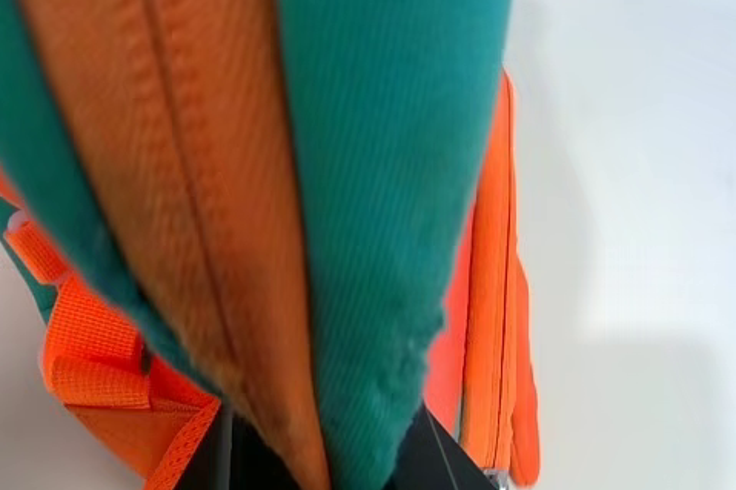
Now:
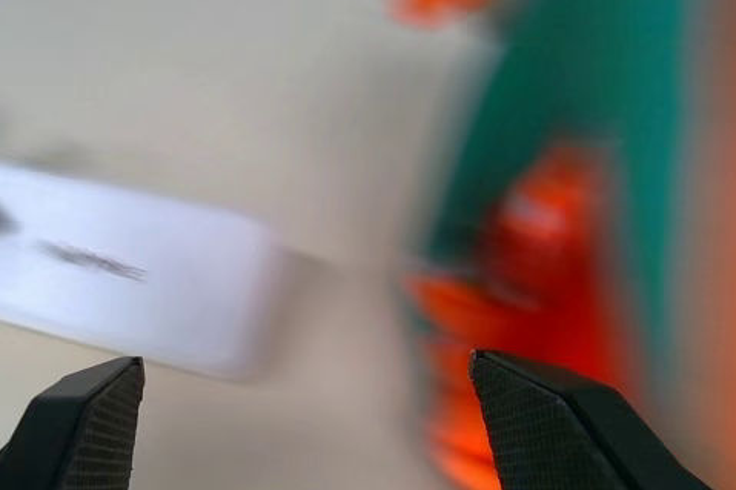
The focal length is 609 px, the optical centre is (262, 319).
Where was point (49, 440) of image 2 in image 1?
on the gripper
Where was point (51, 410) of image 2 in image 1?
on the gripper
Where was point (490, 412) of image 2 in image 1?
on the gripper
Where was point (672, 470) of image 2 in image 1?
on the gripper
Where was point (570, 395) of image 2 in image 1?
on the gripper
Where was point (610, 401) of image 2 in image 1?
on the gripper
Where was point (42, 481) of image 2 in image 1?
on the gripper
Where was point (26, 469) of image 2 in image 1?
on the gripper
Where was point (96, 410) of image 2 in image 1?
on the gripper
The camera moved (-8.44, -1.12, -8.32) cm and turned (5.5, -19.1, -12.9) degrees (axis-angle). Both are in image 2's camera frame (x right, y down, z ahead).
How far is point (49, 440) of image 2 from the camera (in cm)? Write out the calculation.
Match in image 1: it moves with the camera, so can't triangulate
Estimated depth ≈ 6.9 cm
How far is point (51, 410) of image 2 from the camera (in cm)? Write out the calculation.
Match in image 1: it moves with the camera, so can't triangulate
Estimated depth ≈ 7.4 cm
